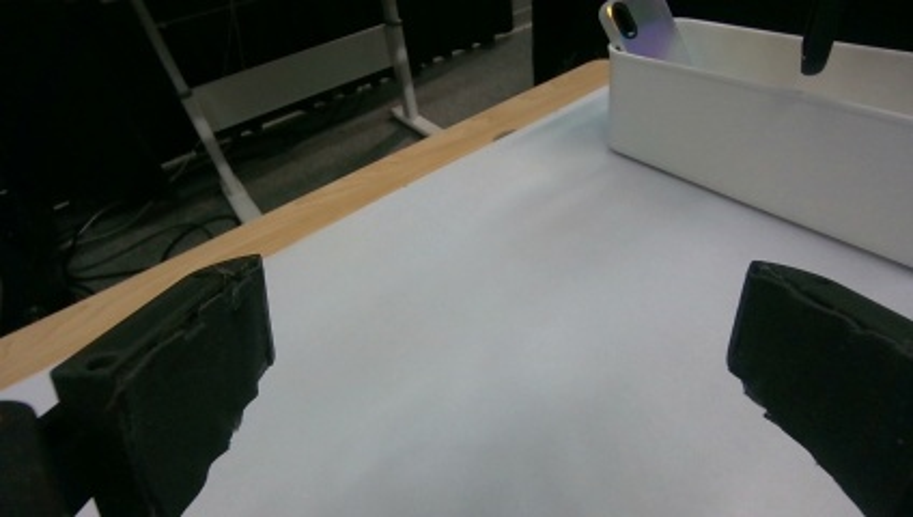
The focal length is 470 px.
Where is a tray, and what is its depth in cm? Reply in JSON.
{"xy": [756, 151], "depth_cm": 32.4}
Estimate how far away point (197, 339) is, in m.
0.068
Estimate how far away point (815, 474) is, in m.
0.212
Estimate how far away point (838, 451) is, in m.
0.070
